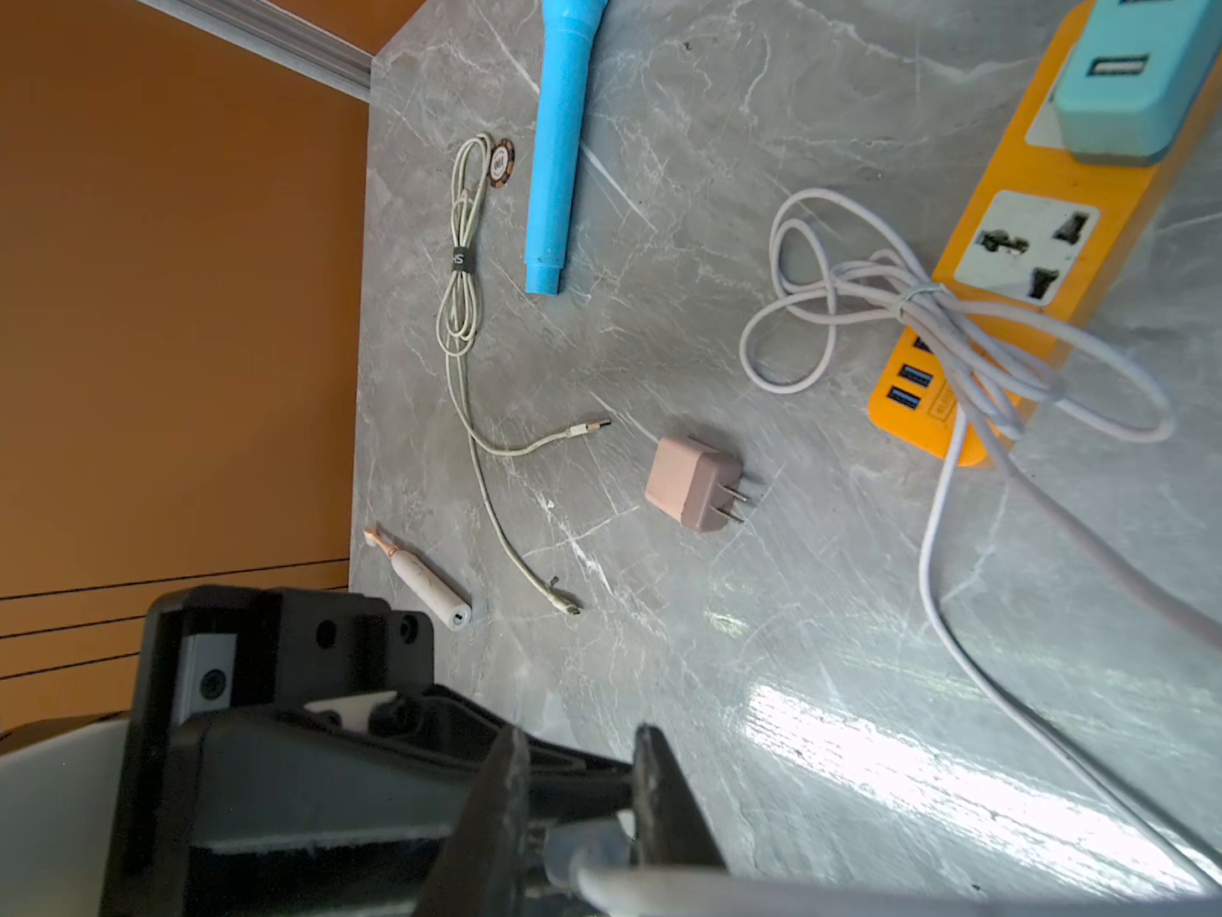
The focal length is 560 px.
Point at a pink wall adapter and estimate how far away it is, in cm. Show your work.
Pixel: (694, 482)
Edge pixels: (651, 469), (736, 501)
Apparent size = √((736 - 651)² + (501 - 469)²) = 91 px
Actual size ≈ 5.1 cm
Depth = focal length · actual size / apparent size = 560 · 5.1 / 91 = 31.4 cm
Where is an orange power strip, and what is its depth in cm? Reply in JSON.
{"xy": [1012, 229], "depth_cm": 21.3}
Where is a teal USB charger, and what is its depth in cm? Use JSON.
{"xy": [1141, 56], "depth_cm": 15.6}
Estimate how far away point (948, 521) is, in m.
0.251
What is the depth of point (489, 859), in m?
0.067
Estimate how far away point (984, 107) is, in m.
0.246
